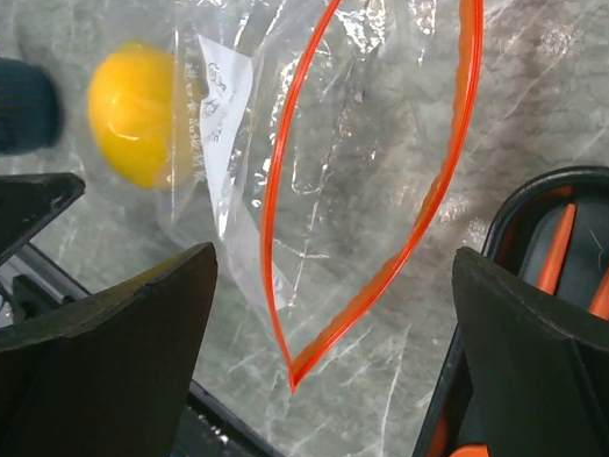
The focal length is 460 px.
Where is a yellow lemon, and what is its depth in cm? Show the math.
Location: (130, 94)
Opposite edges: (129, 45), (146, 187)
Apparent span = √((146 − 129)² + (187 − 45)²) = 143 px
Physical span ≈ 8.6 cm
Depth = focal length × physical span / apparent span = 460 × 8.6 / 143 = 27.7 cm
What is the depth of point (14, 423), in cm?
6.3
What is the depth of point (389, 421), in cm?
26.8
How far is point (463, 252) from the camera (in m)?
0.138
